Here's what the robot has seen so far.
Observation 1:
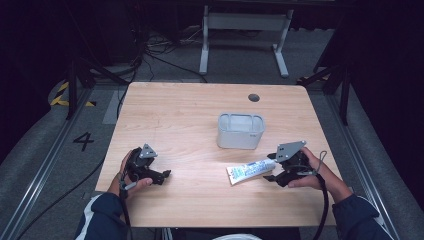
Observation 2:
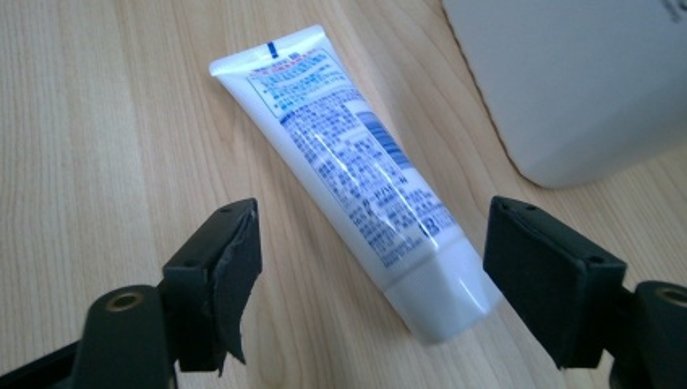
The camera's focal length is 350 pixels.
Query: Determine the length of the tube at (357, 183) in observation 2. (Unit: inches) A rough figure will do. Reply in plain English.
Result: Roughly 6 inches.
